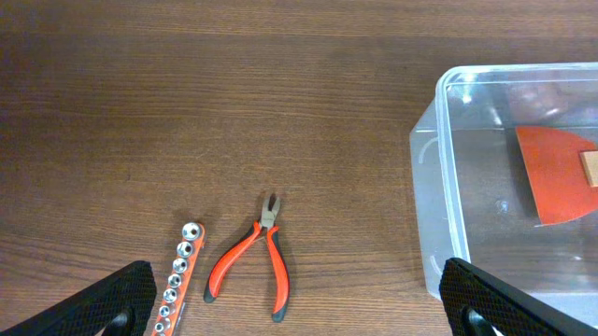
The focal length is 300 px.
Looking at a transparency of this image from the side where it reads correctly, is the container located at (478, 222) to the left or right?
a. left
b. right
b
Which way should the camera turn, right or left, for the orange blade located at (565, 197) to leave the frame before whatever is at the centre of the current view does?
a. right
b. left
b
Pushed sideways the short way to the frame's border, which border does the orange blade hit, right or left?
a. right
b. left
a
